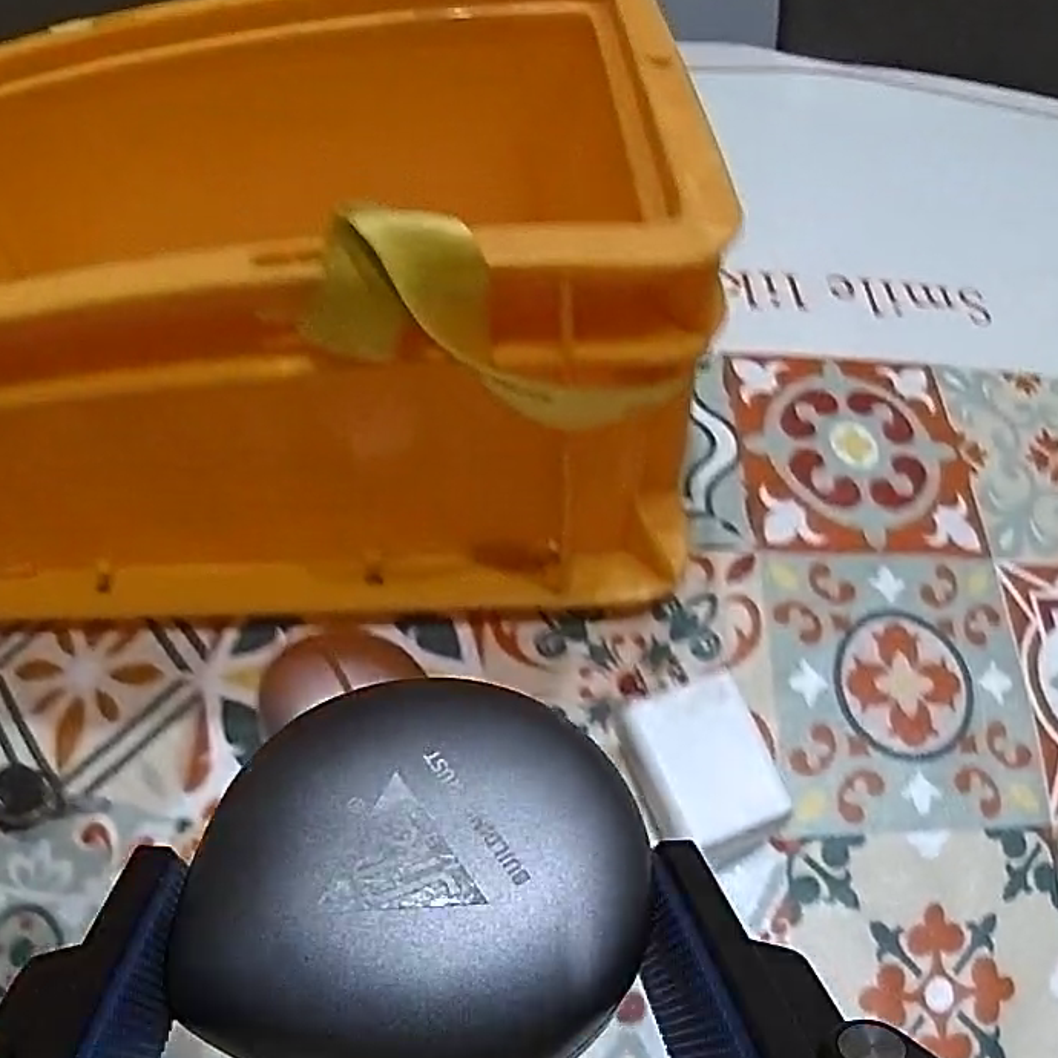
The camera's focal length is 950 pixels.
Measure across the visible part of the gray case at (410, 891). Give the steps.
True size ≈ 5.2 cm
Opposite edges: (205, 836), (643, 954)
Apparent size = √((643 − 205)² + (954 − 836)²) = 454 px
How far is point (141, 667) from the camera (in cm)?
31.6
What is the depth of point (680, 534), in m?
0.297
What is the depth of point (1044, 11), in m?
0.438
